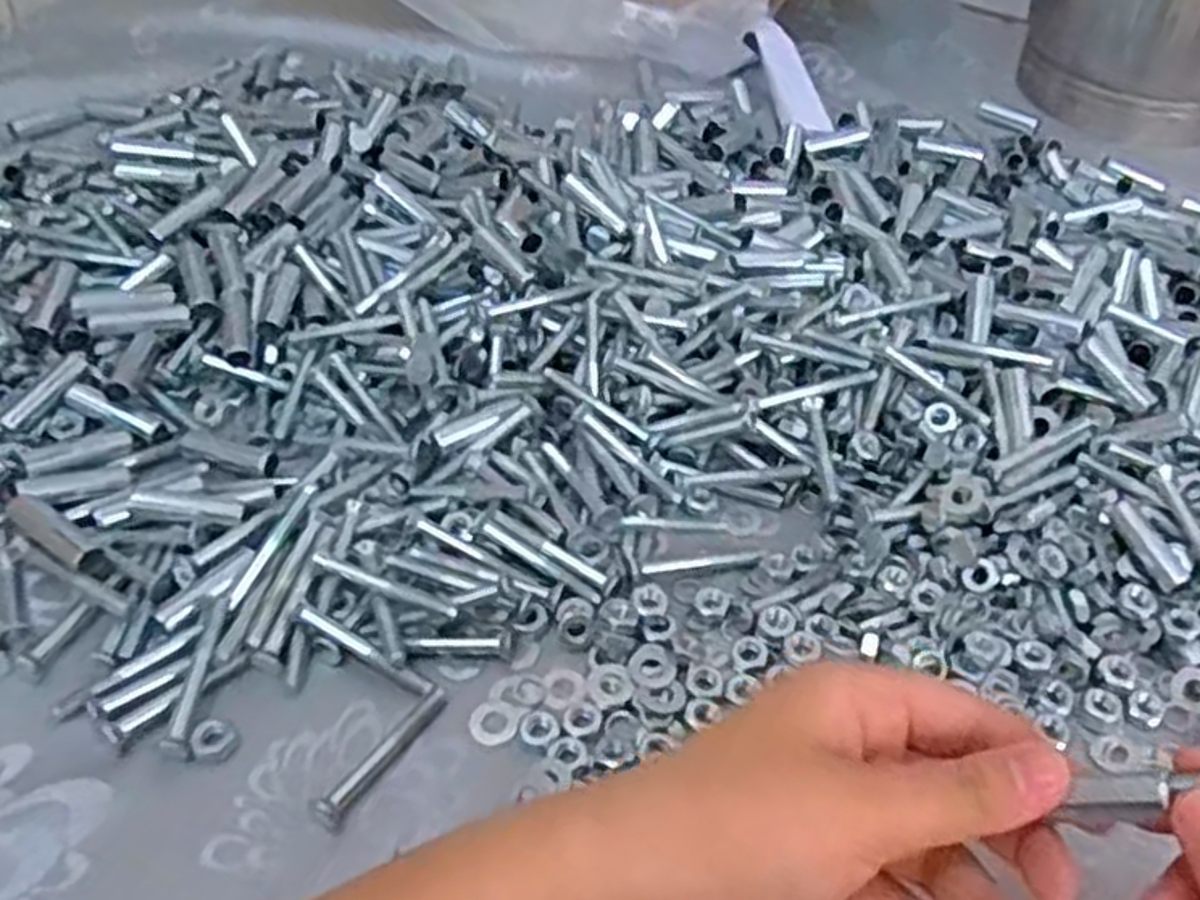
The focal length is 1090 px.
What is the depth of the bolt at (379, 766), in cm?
35.1
